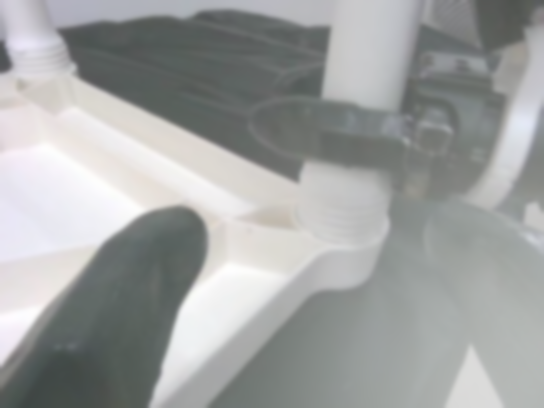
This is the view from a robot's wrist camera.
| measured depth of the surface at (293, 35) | 0.55 m |
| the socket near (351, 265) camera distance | 0.20 m |
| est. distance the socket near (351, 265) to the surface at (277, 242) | 0.04 m |
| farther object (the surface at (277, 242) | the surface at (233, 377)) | the surface at (277, 242) |
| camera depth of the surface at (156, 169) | 0.28 m |
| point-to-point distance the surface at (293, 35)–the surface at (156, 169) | 0.37 m |
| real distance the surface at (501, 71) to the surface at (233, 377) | 0.16 m |
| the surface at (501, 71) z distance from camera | 0.14 m |
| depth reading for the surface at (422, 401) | 0.16 m |
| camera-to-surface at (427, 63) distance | 0.16 m |
